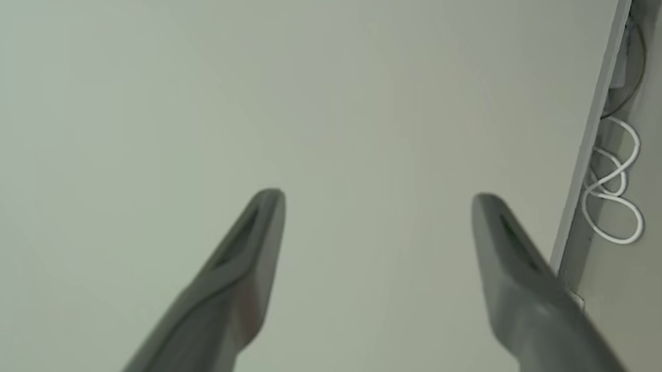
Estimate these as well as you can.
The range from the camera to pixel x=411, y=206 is 73.9 centimeters.
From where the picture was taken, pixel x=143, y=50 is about 63.4 centimeters away.
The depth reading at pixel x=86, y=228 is 74.5 centimeters.
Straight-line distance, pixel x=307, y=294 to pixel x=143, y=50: 44.4 centimeters.
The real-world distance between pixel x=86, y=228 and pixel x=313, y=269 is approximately 34.4 centimeters.
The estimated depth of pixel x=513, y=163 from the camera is 71.1 centimeters.
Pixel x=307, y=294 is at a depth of 80.6 centimeters.
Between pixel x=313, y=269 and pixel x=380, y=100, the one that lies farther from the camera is pixel x=313, y=269.
